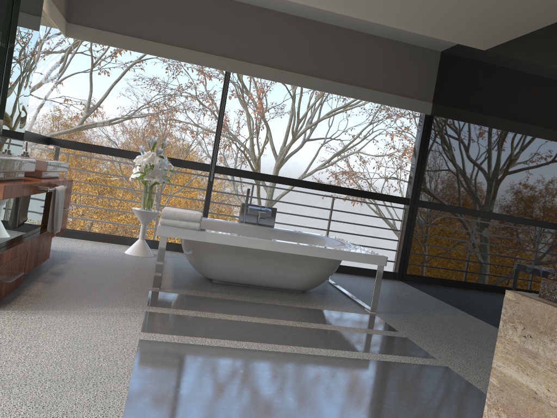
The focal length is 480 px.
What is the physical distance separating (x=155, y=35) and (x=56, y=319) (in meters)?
3.72

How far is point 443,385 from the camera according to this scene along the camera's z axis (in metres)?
2.69

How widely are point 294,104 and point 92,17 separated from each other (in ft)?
41.8

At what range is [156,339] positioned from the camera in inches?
105

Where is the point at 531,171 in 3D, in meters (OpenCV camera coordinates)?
(2.25, -0.29, 4.29)

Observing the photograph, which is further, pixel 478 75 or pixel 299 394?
pixel 478 75

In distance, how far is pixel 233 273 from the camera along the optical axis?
4.23m

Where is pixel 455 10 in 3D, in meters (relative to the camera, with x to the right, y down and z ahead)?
(1.60, -1.75, 4.36)

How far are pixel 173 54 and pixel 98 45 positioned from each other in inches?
112

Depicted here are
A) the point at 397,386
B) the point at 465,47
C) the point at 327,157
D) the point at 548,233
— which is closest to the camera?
the point at 397,386

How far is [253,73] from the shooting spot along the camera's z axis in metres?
5.68

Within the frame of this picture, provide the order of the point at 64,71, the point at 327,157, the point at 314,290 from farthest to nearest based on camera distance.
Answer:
1. the point at 64,71
2. the point at 327,157
3. the point at 314,290

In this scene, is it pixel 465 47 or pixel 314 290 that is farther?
pixel 465 47

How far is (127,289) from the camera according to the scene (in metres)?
3.62

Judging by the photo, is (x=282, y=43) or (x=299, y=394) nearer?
(x=299, y=394)

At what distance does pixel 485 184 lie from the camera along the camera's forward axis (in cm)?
489

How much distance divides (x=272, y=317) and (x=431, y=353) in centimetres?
113

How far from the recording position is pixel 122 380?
6.89ft

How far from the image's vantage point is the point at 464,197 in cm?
521

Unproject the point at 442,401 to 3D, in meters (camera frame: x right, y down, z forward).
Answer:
(0.83, 1.01, 2.45)

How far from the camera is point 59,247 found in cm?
479

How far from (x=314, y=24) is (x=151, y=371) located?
4.74 m

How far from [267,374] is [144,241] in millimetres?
3072
